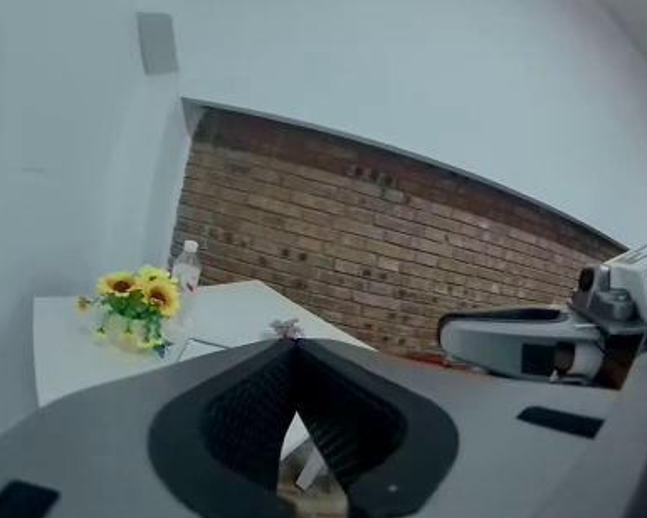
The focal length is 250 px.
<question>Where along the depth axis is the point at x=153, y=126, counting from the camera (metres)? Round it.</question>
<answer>Roughly 0.71 m.</answer>
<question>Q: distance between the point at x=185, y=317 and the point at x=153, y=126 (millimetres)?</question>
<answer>675 mm</answer>
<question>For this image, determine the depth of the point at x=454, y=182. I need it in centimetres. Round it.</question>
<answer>About 109 cm from the camera.</answer>
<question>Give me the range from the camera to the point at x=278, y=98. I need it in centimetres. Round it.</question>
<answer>Close to 77 cm.</answer>
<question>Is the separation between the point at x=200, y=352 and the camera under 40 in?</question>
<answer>Yes</answer>
